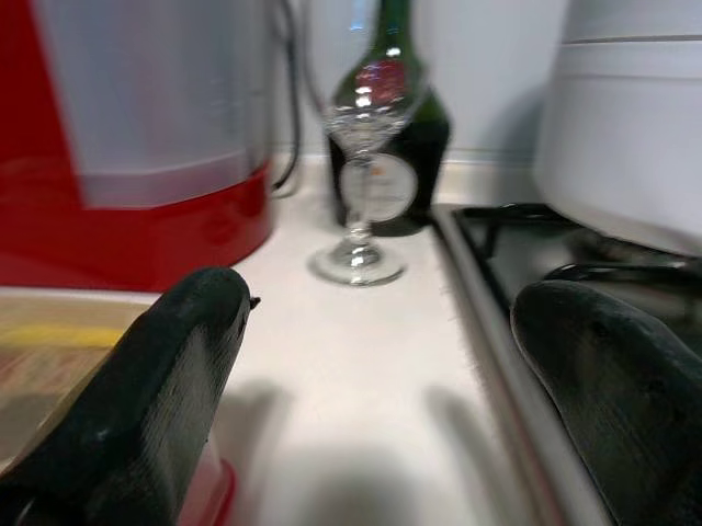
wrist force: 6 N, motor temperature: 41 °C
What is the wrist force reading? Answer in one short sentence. The wrist force reading is 6 N.
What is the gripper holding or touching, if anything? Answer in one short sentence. The gripper doesn't appear to be holding anything.
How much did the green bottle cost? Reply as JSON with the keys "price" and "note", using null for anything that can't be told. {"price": null, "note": "The photo can't show what the bottle cost."}
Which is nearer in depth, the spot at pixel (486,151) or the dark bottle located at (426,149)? The dark bottle located at (426,149).
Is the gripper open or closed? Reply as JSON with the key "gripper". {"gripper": "open"}
